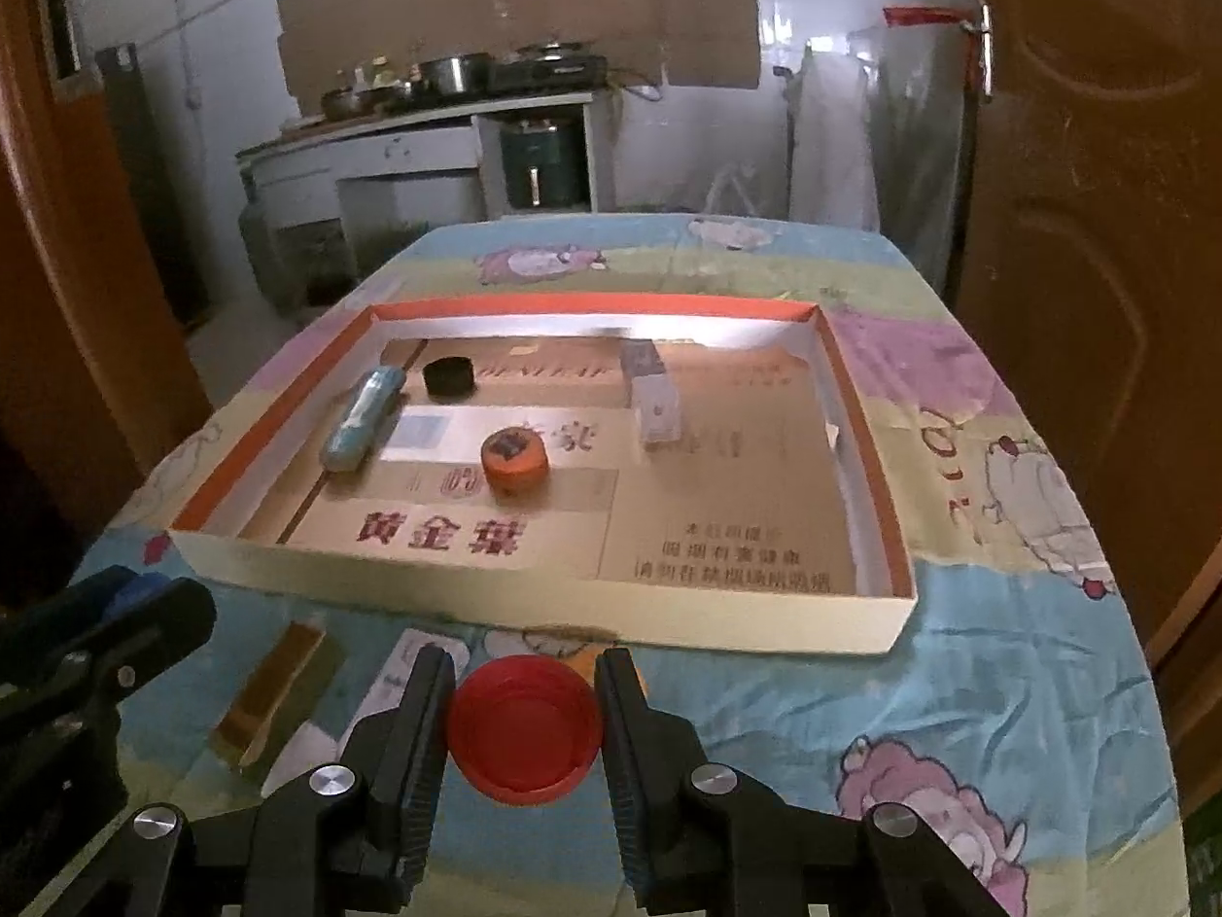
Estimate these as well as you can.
> Is the orange disc more than 13 millimetres wide, edge to edge?
yep
> Report the depth value at the orange disc. Tell me briefly.
About 268 millimetres from the camera.
